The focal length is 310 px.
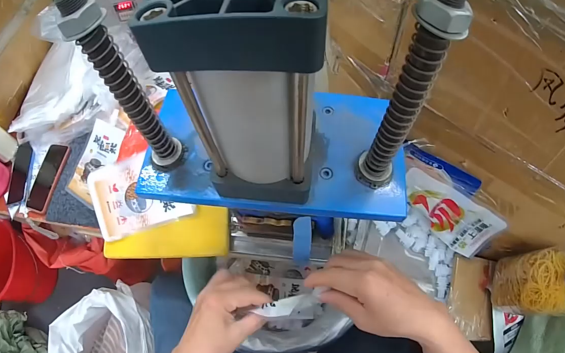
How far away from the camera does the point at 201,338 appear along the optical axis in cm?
28.1

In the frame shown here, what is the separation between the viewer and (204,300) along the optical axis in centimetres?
29.7

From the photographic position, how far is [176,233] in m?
0.45

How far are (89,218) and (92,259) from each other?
0.30 meters

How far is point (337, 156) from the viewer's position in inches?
10.30

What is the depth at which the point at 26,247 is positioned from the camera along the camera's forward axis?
0.90 m

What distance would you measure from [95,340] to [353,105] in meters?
1.14

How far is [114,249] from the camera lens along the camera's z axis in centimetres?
43.9

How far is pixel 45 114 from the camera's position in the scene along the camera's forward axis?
0.54m

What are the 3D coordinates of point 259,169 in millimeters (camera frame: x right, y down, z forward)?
(-15, -4, 213)

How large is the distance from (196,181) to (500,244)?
40.6cm

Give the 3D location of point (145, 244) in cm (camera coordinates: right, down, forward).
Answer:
(-21.0, 10.3, 43.9)

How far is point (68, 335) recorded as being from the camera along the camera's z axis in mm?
612

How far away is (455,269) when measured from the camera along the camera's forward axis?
399 mm

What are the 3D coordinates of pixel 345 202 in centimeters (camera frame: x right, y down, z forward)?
(5.1, 2.0, 24.6)

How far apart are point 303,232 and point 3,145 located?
722 mm
